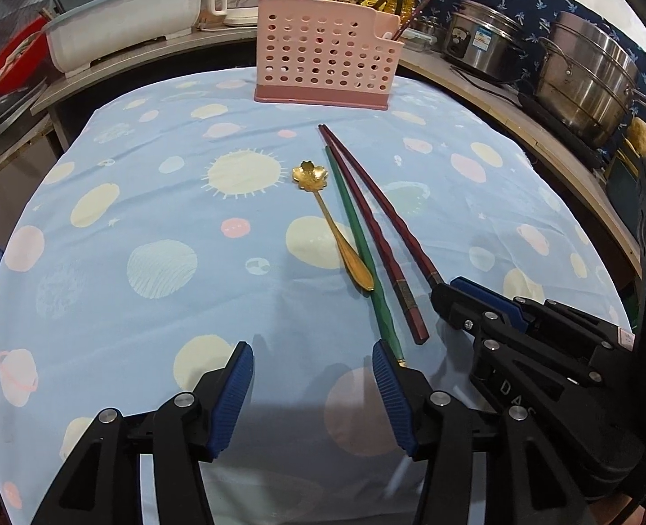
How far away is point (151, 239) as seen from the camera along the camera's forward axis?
0.163 m

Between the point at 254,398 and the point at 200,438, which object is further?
the point at 254,398

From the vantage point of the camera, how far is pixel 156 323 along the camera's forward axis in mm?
131

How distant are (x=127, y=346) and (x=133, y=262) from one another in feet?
0.192

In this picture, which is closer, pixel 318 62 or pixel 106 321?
pixel 106 321

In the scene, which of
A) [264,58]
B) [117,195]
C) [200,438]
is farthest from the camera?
[264,58]

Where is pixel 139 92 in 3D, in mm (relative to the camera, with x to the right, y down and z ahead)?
(-321, -309, 343)

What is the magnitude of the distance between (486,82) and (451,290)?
87.4 centimetres

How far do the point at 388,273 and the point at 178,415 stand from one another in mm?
141

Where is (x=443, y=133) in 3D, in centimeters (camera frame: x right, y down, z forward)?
(16.5, -17.7, 32.4)

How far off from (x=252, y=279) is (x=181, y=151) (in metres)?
0.165

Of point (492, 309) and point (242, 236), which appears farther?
point (242, 236)

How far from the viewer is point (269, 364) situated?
0.423ft

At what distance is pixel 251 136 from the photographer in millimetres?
251

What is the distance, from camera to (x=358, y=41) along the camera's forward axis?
256mm

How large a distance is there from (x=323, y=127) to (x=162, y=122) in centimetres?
19.5

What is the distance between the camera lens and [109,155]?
0.218 meters

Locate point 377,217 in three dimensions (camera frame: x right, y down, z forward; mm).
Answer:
(41, -34, 202)

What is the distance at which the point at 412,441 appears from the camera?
0.063 metres

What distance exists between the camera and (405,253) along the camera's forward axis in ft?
0.603

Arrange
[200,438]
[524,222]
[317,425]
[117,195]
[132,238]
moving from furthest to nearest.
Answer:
[524,222], [117,195], [132,238], [317,425], [200,438]

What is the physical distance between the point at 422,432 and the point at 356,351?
75 millimetres

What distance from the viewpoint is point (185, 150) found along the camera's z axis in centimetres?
22.7
